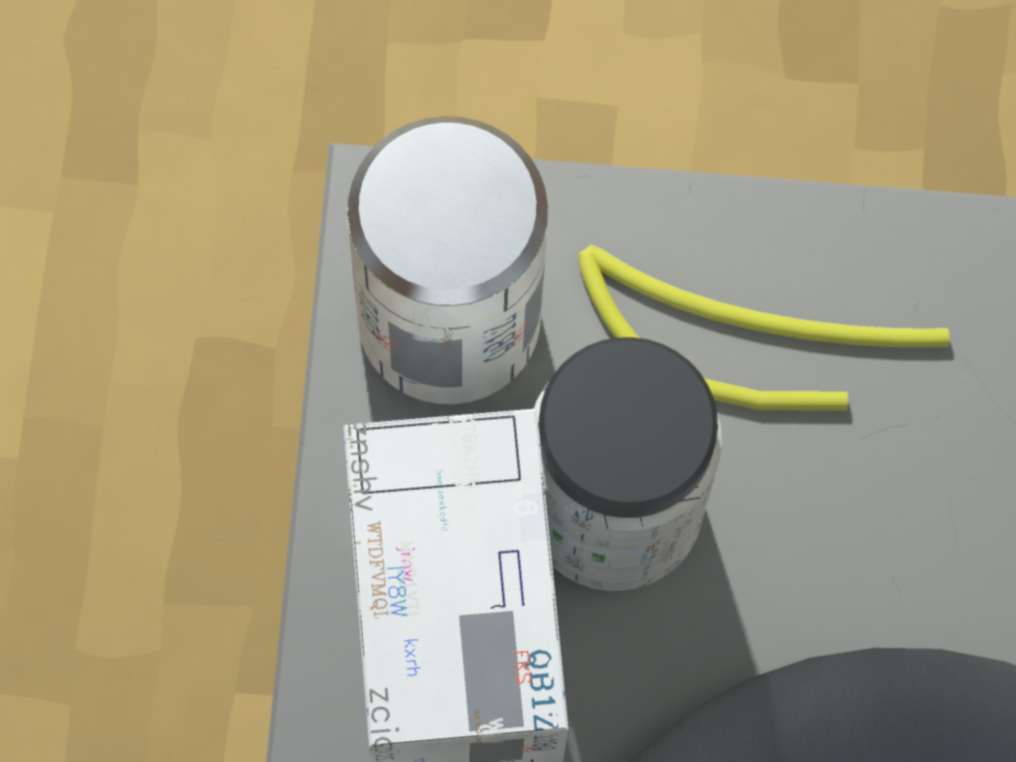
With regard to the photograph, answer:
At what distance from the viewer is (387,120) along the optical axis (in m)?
2.045

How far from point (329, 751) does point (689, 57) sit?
3.325 feet

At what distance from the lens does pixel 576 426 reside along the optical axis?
1.042 m

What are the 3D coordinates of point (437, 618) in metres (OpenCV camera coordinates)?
(-0.021, 0.072, 0.971)

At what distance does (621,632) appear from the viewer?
1135 millimetres

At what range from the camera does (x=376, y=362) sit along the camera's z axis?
3.765 feet

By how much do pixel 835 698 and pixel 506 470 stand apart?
0.627 ft

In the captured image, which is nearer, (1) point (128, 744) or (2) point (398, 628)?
(2) point (398, 628)

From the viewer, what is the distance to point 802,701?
1113mm

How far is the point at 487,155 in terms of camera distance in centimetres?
105.7

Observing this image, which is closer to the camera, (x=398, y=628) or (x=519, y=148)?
(x=398, y=628)

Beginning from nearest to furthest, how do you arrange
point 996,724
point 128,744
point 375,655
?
point 375,655 → point 996,724 → point 128,744

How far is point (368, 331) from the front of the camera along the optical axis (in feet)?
3.683

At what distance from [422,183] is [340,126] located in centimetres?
99.7

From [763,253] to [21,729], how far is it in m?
0.881

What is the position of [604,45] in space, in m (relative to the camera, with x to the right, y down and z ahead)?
(0.062, -0.215, 2.062)

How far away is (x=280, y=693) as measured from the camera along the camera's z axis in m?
1.127
